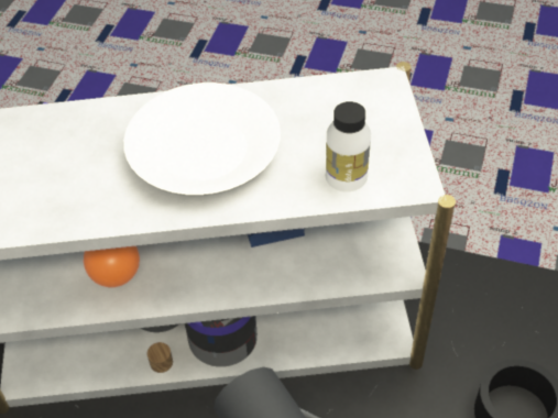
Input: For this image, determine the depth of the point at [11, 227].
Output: approx. 32.5 inches
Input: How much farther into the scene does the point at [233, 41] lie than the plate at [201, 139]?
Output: approx. 68.7 inches
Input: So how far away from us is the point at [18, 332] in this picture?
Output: approx. 36.2 inches
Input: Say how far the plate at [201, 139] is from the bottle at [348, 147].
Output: approx. 6.9 inches
